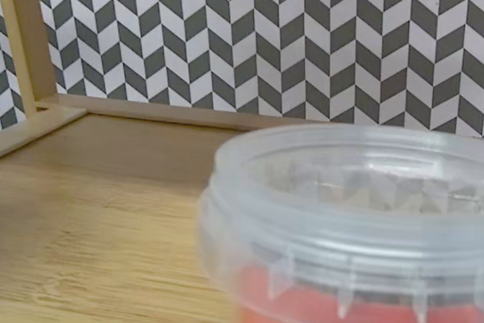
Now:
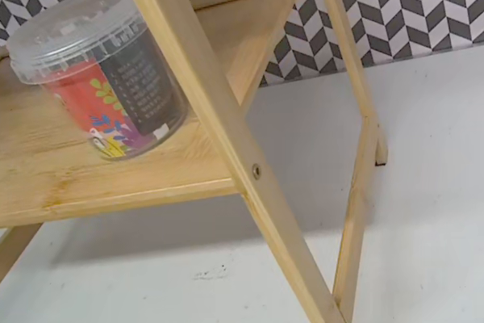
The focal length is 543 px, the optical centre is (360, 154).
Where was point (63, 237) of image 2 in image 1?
out of view
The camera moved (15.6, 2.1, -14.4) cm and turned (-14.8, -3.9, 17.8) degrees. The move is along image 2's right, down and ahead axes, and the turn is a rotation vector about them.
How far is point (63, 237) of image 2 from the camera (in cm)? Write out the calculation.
Same point in image 1: out of view, so can't triangulate
Depth: about 52.7 cm
